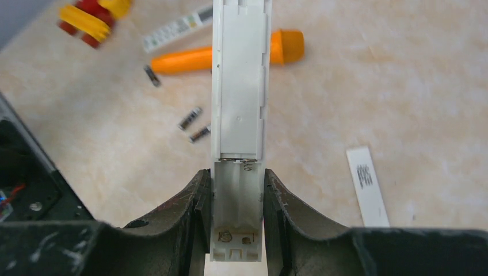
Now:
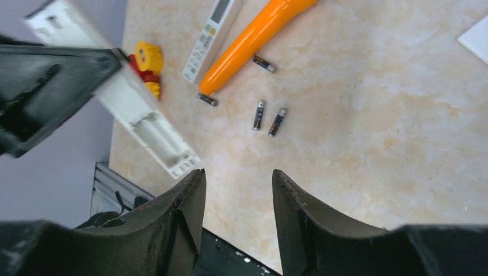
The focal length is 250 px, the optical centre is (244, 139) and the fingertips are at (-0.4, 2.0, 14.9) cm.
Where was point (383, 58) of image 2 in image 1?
[301, 133]
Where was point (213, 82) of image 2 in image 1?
[167, 66]
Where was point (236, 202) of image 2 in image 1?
[123, 180]
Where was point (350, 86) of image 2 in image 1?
[271, 140]
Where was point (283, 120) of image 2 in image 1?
[207, 134]
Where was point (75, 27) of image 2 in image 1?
out of view
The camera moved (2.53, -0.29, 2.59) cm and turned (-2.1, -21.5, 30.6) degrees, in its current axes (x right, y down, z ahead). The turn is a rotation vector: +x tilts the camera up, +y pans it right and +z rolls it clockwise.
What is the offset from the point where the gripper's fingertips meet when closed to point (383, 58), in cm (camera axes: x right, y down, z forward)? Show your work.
Match in image 1: (301, 133)
Lens distortion: small, but the point shifts too little to triangulate reliably
Depth ≈ 26.7 cm
Right of the camera ≈ 15.1 cm
Down from the camera ≈ -8.7 cm
Offset = (right, down, depth) − fingertips = (15.1, -8.7, 26.7) − (-0.4, 2.0, 14.9) = (15.5, -10.7, 11.8) cm
Between the fingers? no
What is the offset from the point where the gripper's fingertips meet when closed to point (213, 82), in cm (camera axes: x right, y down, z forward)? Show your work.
Match in image 1: (167, 66)
Lens distortion: small, but the point shifts too little to triangulate reliably
Depth ≈ 38.0 cm
Right of the camera = (x − centre x) × depth ÷ focal length = (213 − 244) × 38.0 ÷ 250 = -4.7 cm
Down from the camera = (y − centre y) × depth ÷ focal length = (82 − 139) × 38.0 ÷ 250 = -8.7 cm
Offset = (right, down, depth) − fingertips = (-4.7, -8.7, 38.0) − (-0.4, 2.0, 14.9) = (-4.3, -10.7, 23.1) cm
Between the fingers? no
